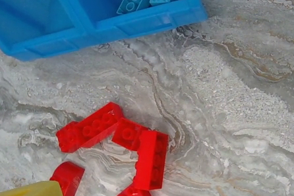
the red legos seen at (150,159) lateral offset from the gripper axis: left by 3.9 centimeters
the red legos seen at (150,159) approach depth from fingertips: 15.5 centimeters
